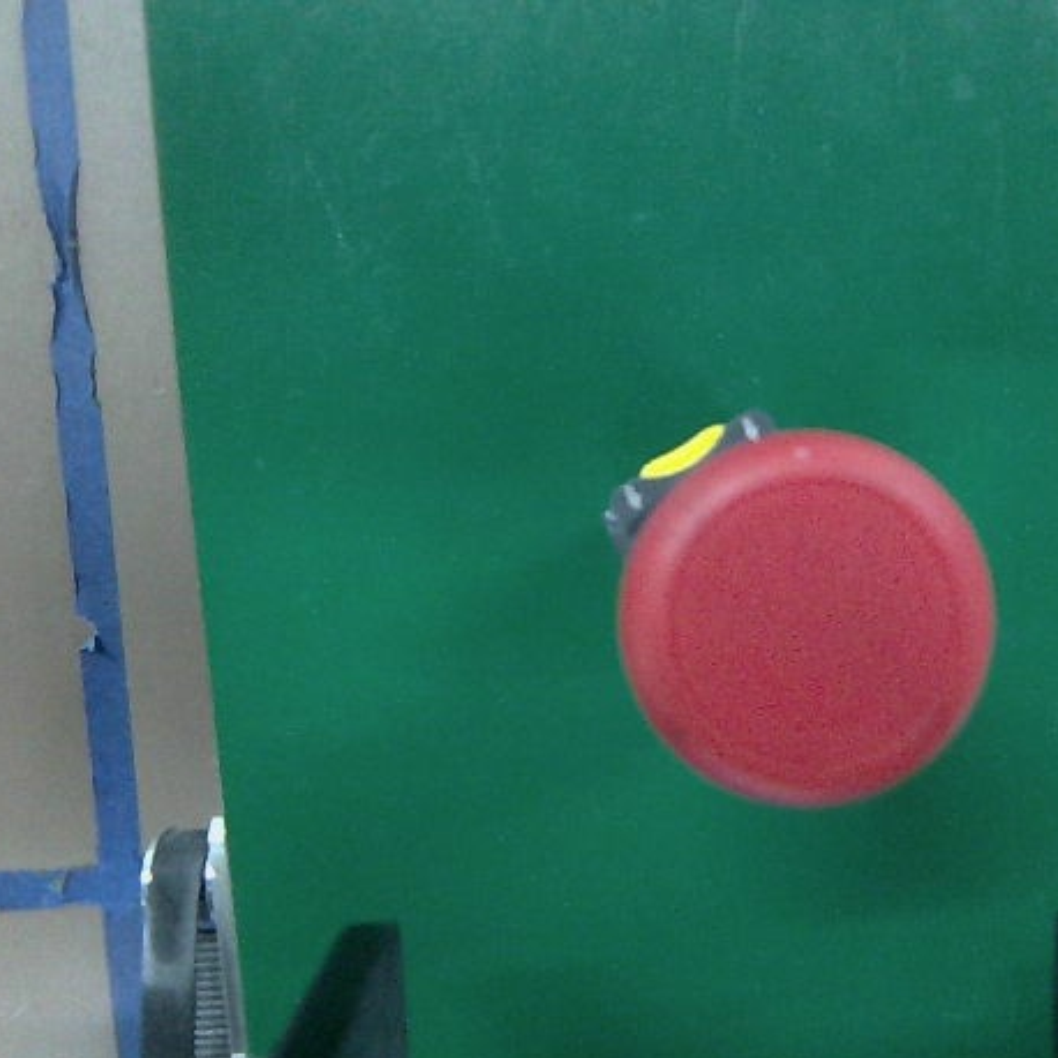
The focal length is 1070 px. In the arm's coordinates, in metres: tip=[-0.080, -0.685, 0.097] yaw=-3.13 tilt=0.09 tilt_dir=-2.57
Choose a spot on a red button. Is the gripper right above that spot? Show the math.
Red button: pixel (809, 617)
Where the gripper would land: (699, 876)
Gap right in the image ≈ 0.010 m
Gap up in the image ≈ 0.051 m
Image right, in the arm's axes = (cos(yaw), sin(yaw)) = (cos(-3.13), sin(-3.13)) = (-1.000, -0.012)
Image up, in the arm's axes = (-sin(yaw), cos(yaw)) = (0.012, -1.000)
Move = gap right · image right + gap up · image up = 0.010 · (-1.000, -0.012) + 0.051 · (0.012, -1.000) = (-0.009, -0.051) m
Target = tip + move = (-0.080, -0.685) + (-0.009, -0.051) = (-0.089, -0.736) m
Distance to move = √((-0.009)² + (-0.051)²) = 0.052 m
Lined up (within 0.02 m)? 0.052 ≥ 0.02, so no
